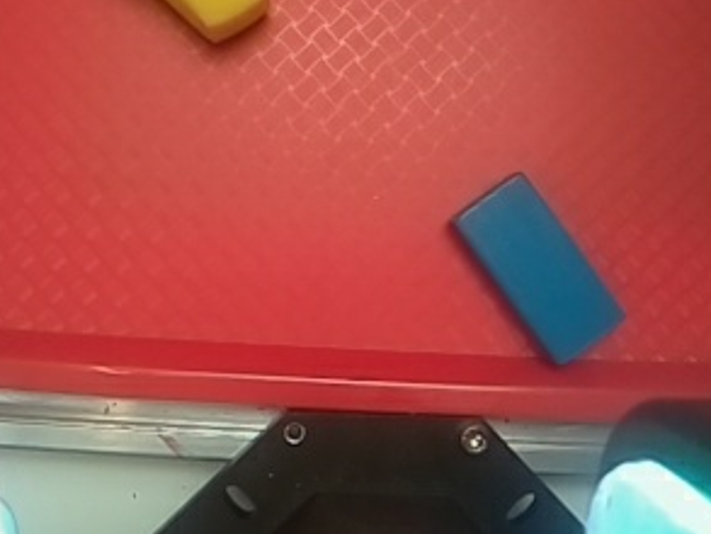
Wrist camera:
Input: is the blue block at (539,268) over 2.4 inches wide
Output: no
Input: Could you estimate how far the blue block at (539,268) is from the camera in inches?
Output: 11 inches
